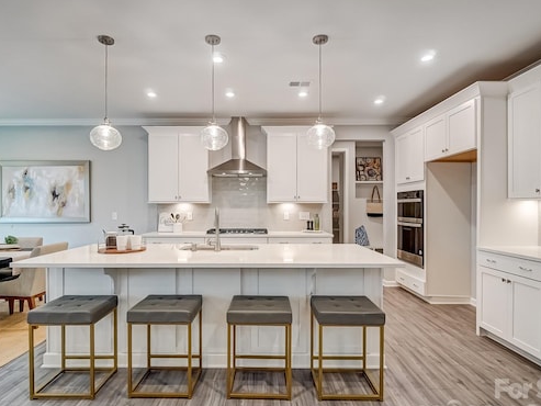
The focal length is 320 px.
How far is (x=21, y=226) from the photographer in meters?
5.14

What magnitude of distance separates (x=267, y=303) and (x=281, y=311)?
0.17 metres

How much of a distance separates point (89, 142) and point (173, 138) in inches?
59.7

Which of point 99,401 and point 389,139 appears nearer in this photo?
point 99,401

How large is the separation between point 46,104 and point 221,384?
4429 mm

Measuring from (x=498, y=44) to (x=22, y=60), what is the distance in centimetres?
447

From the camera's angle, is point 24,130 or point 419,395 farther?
point 24,130

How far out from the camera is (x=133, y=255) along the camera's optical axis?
8.08ft

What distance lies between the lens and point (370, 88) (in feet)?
13.0

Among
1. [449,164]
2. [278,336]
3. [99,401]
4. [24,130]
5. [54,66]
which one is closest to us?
[99,401]

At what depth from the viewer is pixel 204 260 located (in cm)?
225

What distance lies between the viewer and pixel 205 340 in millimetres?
2497

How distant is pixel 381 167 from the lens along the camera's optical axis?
612 centimetres

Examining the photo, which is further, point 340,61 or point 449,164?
point 449,164

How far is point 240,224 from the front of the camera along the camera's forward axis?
17.0ft

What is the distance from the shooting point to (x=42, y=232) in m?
5.15

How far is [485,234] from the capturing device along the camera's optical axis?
326cm

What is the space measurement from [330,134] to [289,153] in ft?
5.63

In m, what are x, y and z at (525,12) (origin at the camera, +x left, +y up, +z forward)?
(-1.88, 1.41, 2.49)

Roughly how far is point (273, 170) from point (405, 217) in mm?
2046

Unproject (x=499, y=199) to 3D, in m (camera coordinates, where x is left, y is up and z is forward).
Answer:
(-2.26, 0.03, 3.27)

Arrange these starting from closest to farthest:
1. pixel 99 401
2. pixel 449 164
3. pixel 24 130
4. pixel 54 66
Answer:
1. pixel 99 401
2. pixel 54 66
3. pixel 449 164
4. pixel 24 130

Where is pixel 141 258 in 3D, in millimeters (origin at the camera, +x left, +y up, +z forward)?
(958, -411, 2309)
